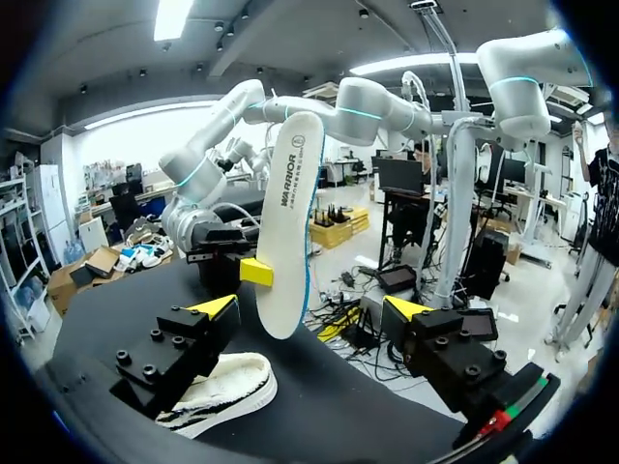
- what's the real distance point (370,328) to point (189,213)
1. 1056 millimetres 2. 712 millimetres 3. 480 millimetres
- 1
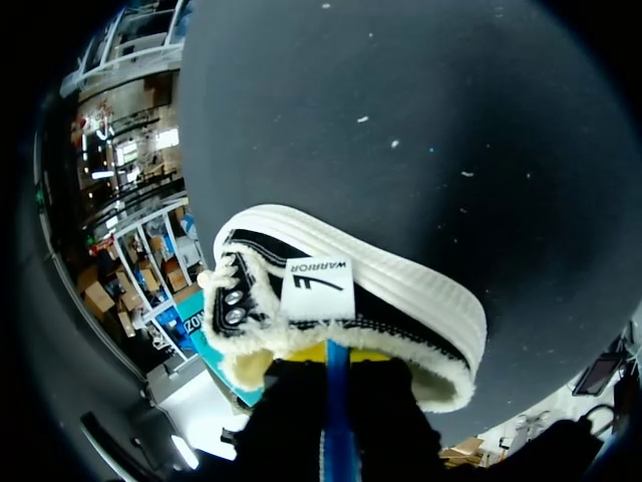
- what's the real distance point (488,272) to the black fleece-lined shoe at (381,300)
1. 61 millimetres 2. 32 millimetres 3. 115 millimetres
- 1
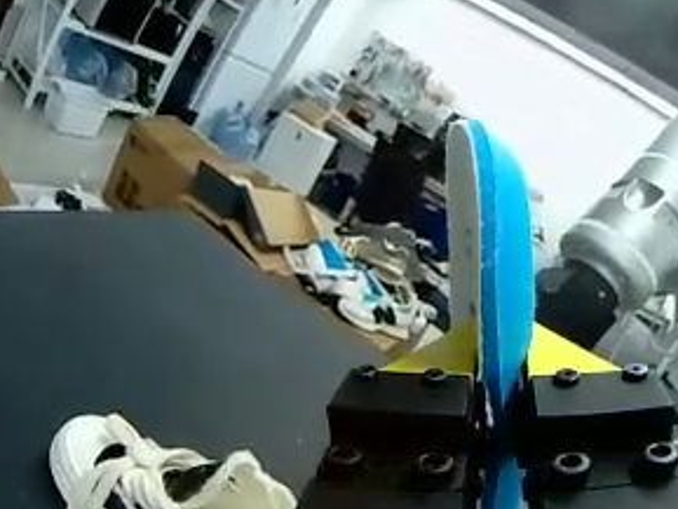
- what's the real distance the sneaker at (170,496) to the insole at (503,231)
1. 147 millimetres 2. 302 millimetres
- 2
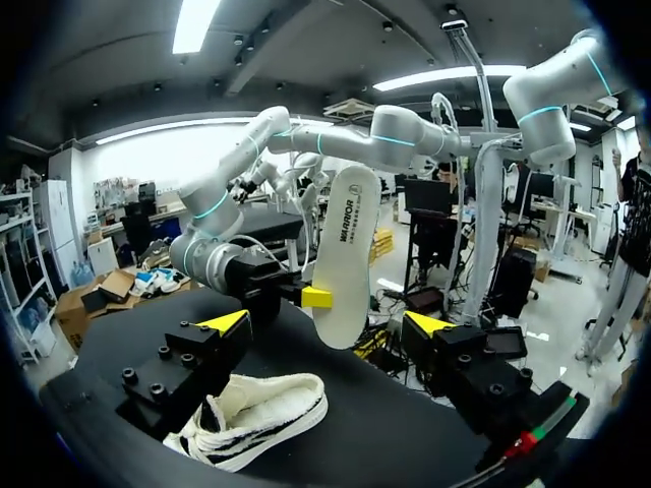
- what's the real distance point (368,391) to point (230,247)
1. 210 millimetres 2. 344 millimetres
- 2
